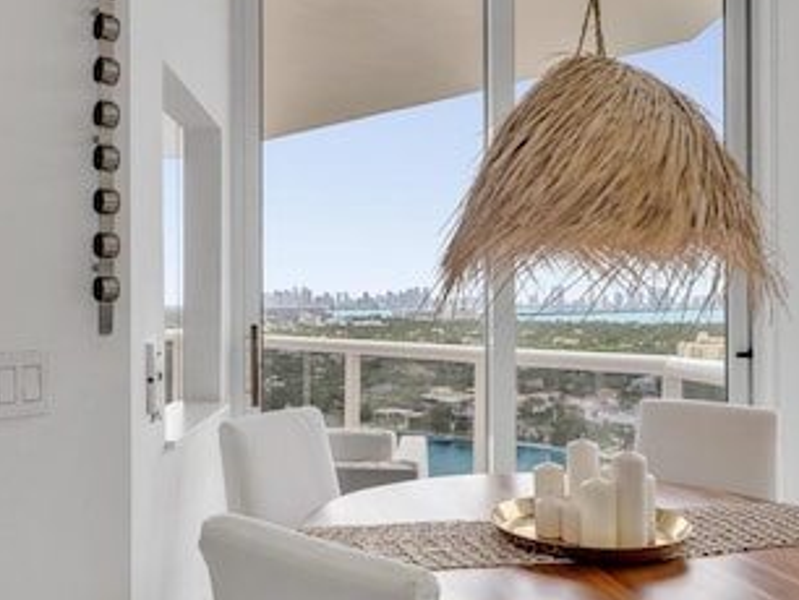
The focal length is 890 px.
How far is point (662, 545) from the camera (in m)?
1.70
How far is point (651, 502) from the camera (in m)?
1.69
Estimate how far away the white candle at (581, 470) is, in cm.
188.4
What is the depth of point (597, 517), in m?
1.68
